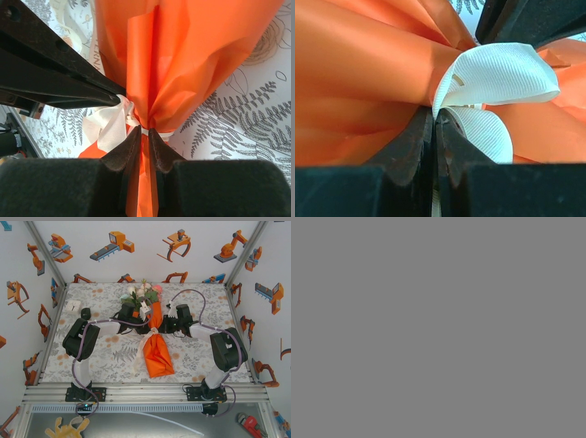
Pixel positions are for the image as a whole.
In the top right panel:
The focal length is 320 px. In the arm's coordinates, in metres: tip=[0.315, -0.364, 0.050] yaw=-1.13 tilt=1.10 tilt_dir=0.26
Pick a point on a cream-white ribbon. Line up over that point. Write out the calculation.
Cream-white ribbon: pixel (500, 76)
Where the gripper would land: (433, 113)
Error right in the picture ≈ 0.013 m
Error up in the picture ≈ 0.011 m
Picture right, in the arm's axes = (cos(yaw), sin(yaw)) = (cos(-1.13), sin(-1.13)) = (0.427, -0.904)
Picture up, in the arm's axes = (-sin(yaw), cos(yaw)) = (0.904, 0.427)
Move = error right × picture right + error up × picture up = 0.013 × (0.427, -0.904) + 0.011 × (0.904, 0.427) = (0.015, -0.007) m
Goal = tip + move = (0.315, -0.364) + (0.015, -0.007) = (0.330, -0.371) m
Length of the move = √(0.015² + (-0.007)²) = 0.017 m
Lined up before the move (within 0.02 m)? 0.017 < 0.02, so yes
